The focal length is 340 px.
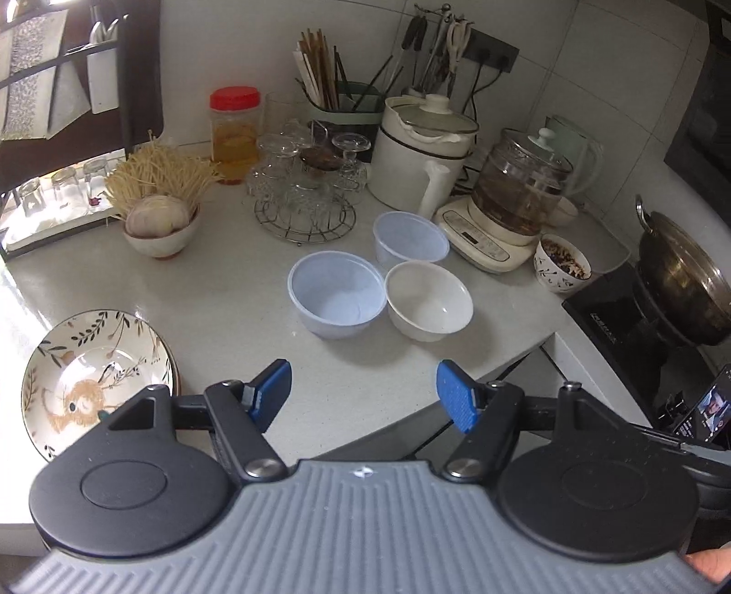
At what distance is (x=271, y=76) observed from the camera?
56.5 centimetres

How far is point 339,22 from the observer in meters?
0.534

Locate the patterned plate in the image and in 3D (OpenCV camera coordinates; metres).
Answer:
(92, 366), at (-0.294, 0.085, 0.274)

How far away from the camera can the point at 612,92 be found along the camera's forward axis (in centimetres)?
71.7

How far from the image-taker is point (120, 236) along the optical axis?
1.455 ft

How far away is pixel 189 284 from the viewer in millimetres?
419

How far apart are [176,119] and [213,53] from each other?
14.5cm

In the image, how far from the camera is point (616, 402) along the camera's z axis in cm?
43.5

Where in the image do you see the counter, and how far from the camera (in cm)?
(229, 293), 42.5 cm

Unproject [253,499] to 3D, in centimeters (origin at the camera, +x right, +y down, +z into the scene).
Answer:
(-2.0, 3.7, 4.9)

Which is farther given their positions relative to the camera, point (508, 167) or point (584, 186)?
point (584, 186)

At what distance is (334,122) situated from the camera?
23.28 inches

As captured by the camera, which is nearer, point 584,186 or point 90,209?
point 90,209

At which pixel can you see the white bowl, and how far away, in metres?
[428,302], 0.488 metres

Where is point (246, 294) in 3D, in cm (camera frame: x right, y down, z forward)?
(-15.6, 0.9, 43.0)

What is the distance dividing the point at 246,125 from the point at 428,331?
0.466 m

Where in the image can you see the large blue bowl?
[337,295]

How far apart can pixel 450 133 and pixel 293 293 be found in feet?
1.189

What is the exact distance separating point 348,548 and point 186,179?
1.603ft

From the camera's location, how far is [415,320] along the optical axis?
46.4 cm

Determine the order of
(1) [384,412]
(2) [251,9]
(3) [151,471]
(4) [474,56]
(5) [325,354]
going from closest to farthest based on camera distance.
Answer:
(3) [151,471], (1) [384,412], (5) [325,354], (2) [251,9], (4) [474,56]

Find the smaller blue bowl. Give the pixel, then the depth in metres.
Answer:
(410, 238), 0.551 metres
